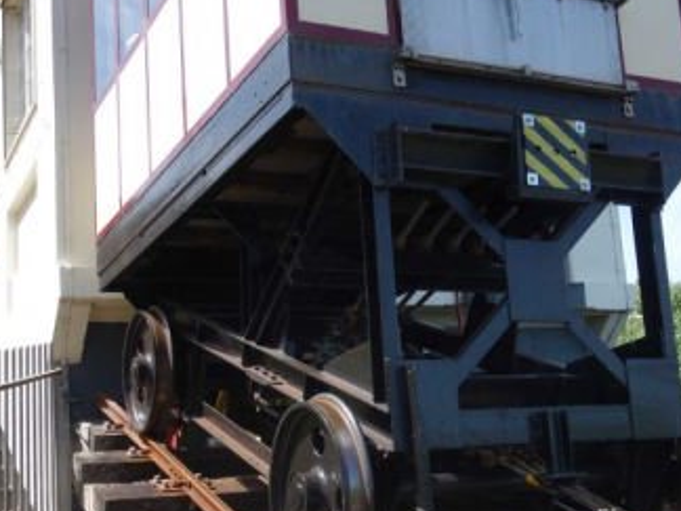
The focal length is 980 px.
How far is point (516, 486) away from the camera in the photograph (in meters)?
4.35

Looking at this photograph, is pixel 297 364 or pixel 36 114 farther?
pixel 36 114

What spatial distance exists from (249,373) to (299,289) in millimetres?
628

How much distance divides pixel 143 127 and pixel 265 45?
2.36 m

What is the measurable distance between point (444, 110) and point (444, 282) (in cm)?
188

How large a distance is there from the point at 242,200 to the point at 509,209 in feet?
5.43

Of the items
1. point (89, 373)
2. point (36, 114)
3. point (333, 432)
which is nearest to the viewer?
point (333, 432)

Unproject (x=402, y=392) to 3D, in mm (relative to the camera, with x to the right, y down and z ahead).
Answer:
(254, 559, 3985)

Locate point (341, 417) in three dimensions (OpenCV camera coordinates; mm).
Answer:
(5, 662, 3988)

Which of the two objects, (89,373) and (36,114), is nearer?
(89,373)

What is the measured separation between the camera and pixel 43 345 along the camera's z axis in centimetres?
803

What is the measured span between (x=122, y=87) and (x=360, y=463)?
4224 mm

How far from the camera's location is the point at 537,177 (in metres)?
4.43

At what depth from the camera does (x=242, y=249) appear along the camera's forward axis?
6331mm

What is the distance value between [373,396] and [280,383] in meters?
1.01

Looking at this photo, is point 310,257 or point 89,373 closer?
point 310,257

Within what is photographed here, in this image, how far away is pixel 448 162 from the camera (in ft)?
14.5

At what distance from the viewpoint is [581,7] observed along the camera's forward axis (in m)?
5.00

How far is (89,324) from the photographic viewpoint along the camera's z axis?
844 centimetres

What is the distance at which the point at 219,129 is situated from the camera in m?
5.06

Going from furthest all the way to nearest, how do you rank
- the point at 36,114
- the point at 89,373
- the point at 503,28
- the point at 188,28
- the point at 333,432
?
the point at 36,114 → the point at 89,373 → the point at 188,28 → the point at 503,28 → the point at 333,432

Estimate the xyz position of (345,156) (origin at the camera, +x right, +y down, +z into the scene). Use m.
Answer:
(0.03, -0.46, 4.62)

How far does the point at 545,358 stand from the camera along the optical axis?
5.31 meters
